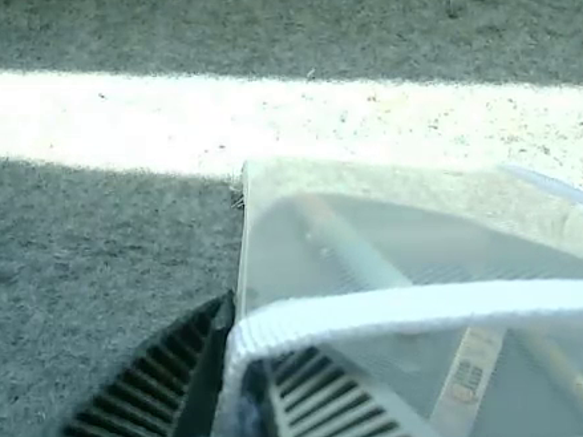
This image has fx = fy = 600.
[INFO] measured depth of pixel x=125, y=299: 27.1 cm
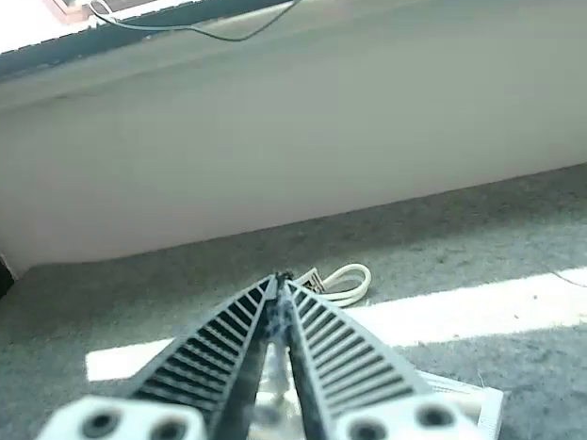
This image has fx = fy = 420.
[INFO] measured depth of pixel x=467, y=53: 46.5 cm
